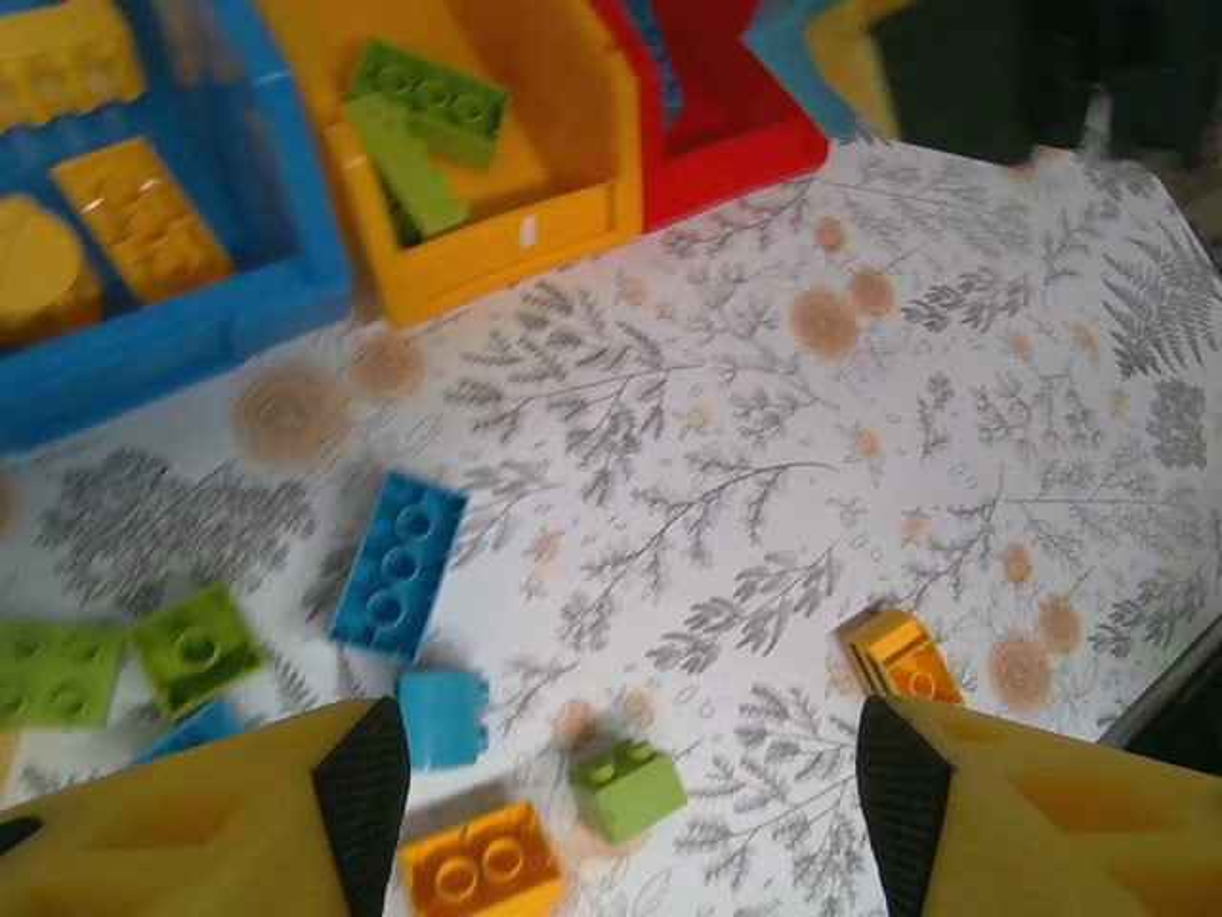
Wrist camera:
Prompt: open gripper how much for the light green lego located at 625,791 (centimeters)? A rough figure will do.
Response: 3

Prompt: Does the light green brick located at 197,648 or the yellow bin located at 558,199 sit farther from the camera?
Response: yellow bin

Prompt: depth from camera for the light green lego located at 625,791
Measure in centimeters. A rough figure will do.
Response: 26

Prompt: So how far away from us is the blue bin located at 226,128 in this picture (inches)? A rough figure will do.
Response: 10

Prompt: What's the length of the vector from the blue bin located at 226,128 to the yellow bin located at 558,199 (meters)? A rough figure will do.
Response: 0.12

